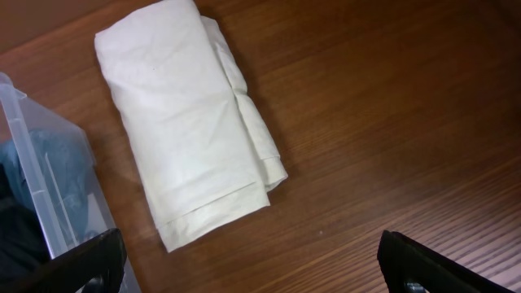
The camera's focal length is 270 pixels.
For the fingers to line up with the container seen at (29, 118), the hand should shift 23.7 centimeters left.
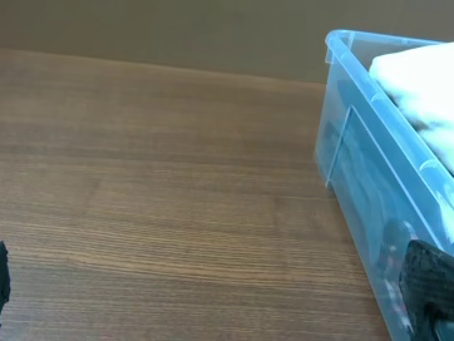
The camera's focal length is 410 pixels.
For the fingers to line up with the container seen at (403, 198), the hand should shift 11.8 centimeters right.
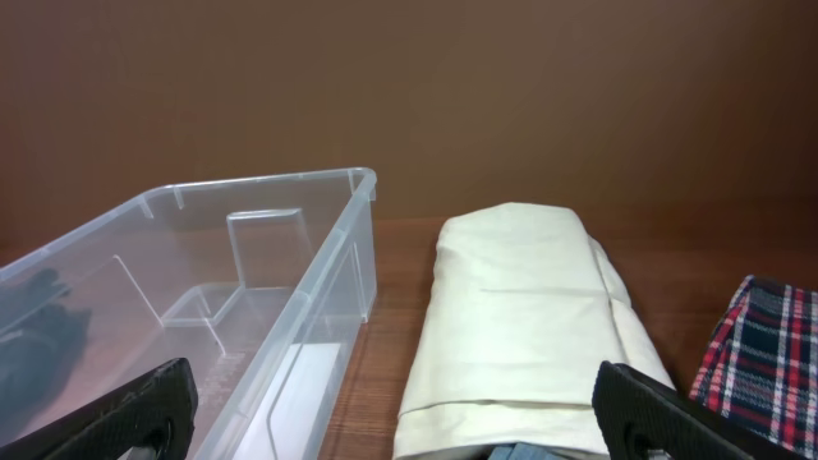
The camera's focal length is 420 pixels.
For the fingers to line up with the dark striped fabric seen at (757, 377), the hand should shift 24.5 centimeters right.
